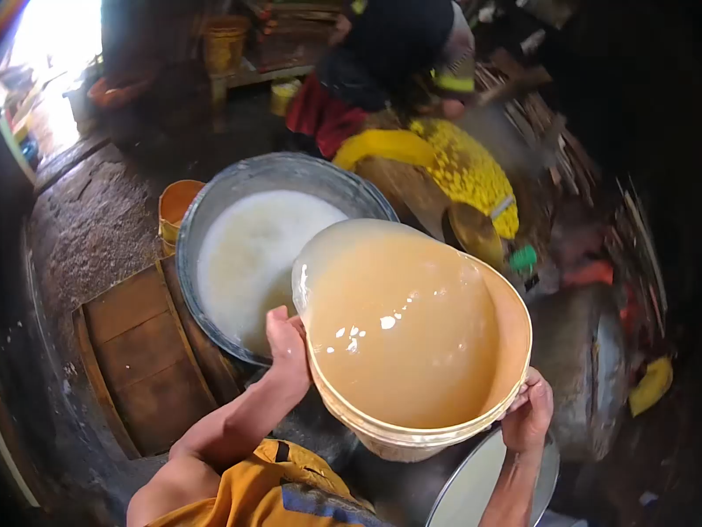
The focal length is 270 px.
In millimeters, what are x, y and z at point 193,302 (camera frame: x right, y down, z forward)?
(-345, 83, 515)

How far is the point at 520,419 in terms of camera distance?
0.265 meters

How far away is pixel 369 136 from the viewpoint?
3.085ft

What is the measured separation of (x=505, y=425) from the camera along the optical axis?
10.87 inches

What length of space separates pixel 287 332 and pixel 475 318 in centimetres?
27.9

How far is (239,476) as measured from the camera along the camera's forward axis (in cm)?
20.7

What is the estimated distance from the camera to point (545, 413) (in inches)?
8.60

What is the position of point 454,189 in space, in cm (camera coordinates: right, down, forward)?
(52.4, -37.6, 126.9)

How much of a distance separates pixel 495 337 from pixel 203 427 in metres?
0.457

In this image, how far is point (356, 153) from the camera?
990 mm

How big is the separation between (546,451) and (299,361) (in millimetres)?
1184

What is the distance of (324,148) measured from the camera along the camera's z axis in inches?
47.57

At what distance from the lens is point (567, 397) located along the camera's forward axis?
102.7 cm

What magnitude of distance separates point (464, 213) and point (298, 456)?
0.959 metres

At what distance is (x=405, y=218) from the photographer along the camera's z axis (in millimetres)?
1001

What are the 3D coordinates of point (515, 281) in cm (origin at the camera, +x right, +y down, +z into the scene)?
(71.8, 7.7, 102.4)
